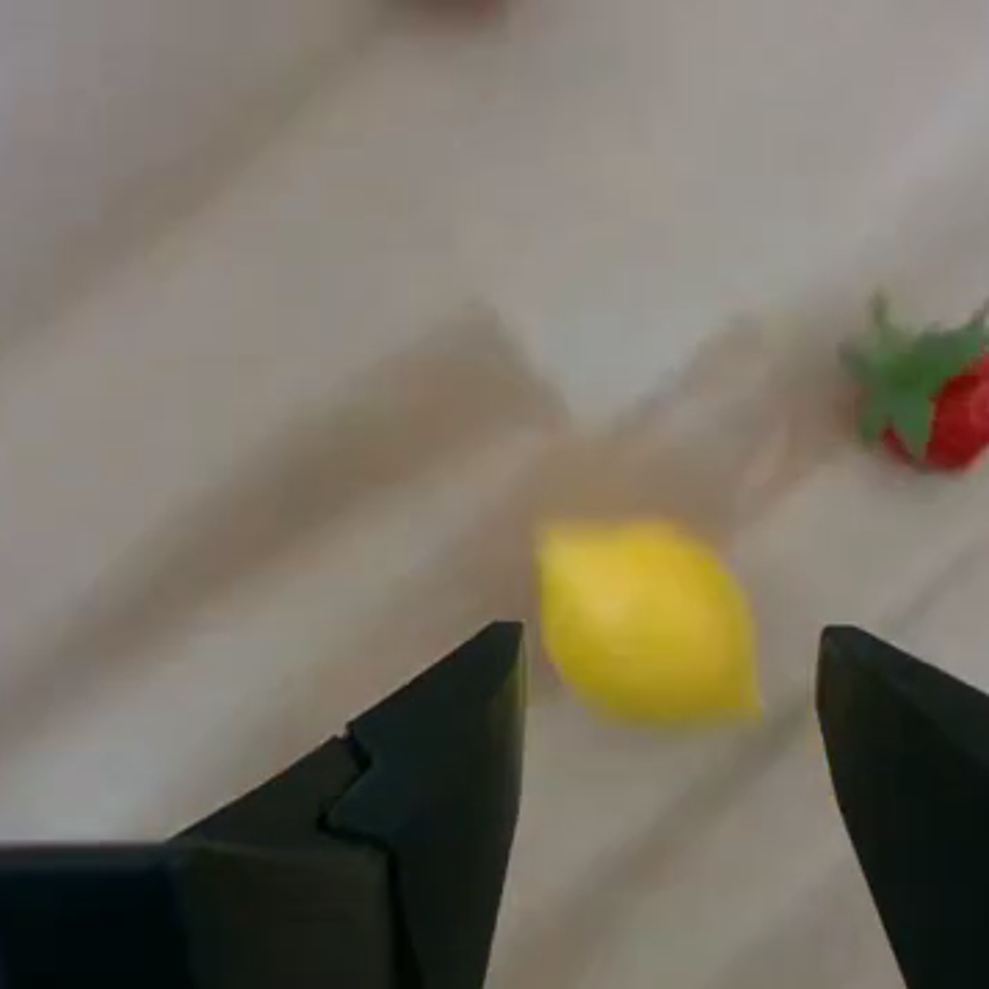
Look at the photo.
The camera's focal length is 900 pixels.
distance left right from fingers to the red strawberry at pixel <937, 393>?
right: 7.2 cm
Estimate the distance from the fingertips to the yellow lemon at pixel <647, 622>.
8.9 cm
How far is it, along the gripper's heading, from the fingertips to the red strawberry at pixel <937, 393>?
11.4 cm
